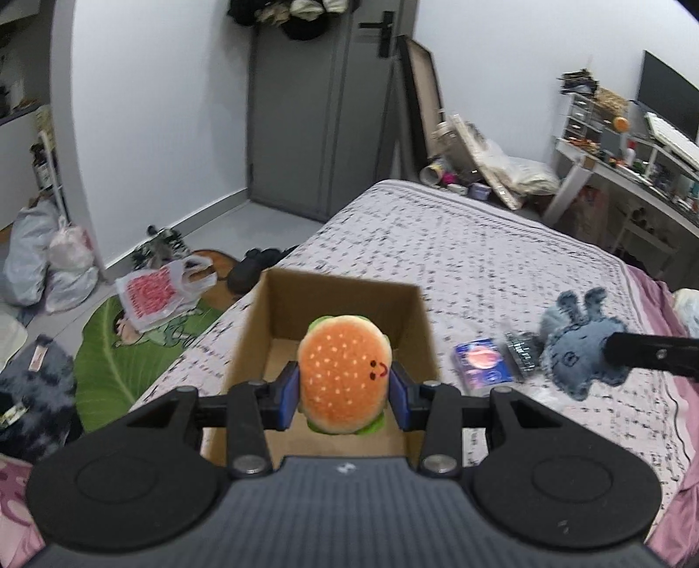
> Check: the soft burger toy at (344, 374) nearer than 7 cm to camera? (Y/N)
N
> How far apart are the soft burger toy at (344, 374) and the bed at (481, 258) in real space, point to point? Reply in plain English.
I get 49.7 cm.
> is the open cardboard box at (337, 302) further away than 70 cm from cam
(Y/N)
N
> Camera-to-bed at (481, 258) range? Reply in plain English.
Looks like 56.2 cm.
> Say the depth of the point at (81, 251). Reply in plain English.
Roughly 89.8 cm from the viewpoint.
